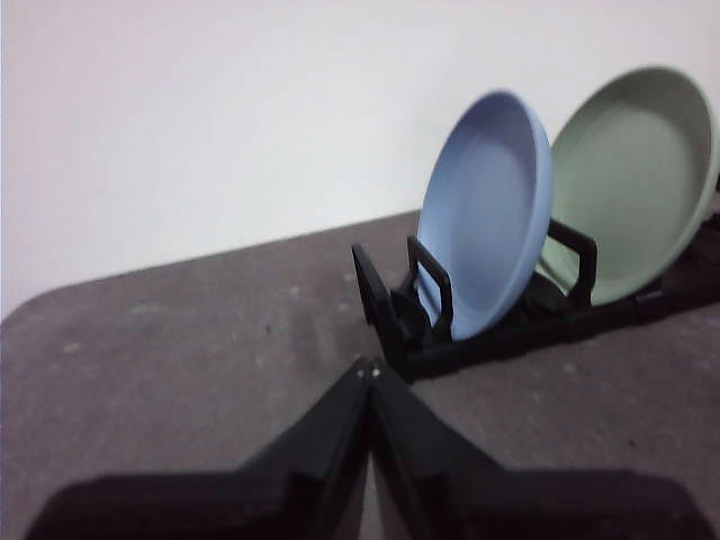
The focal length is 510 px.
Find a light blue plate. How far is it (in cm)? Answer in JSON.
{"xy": [488, 197], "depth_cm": 42.3}
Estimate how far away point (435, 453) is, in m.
0.08
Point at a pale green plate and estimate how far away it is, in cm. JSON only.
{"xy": [636, 156], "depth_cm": 41.6}
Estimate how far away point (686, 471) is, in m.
0.27
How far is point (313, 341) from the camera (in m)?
0.46
